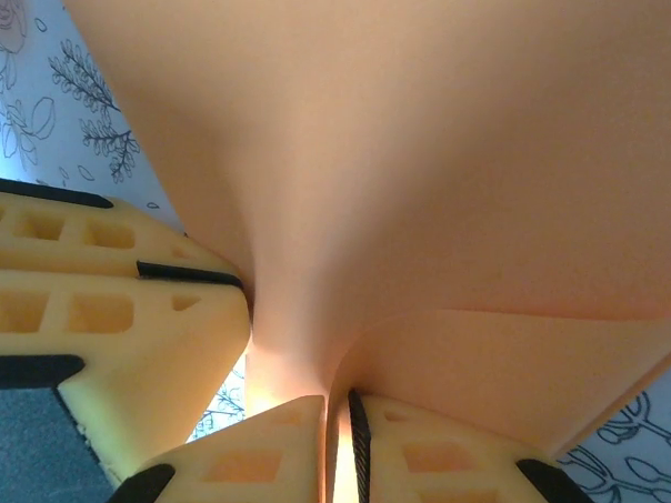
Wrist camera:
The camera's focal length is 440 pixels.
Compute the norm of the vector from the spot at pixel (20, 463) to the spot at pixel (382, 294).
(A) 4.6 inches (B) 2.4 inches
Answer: (B) 2.4 inches
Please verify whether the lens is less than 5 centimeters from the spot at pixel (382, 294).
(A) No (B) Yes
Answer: (A) No
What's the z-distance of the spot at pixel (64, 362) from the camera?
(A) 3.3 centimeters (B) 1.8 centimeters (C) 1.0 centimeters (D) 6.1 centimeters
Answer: (D) 6.1 centimeters
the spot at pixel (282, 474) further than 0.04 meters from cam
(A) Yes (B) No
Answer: (A) Yes
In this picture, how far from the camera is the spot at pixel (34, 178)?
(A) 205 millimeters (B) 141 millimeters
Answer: (B) 141 millimeters
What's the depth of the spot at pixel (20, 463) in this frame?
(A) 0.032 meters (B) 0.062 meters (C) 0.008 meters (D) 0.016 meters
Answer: (B) 0.062 meters
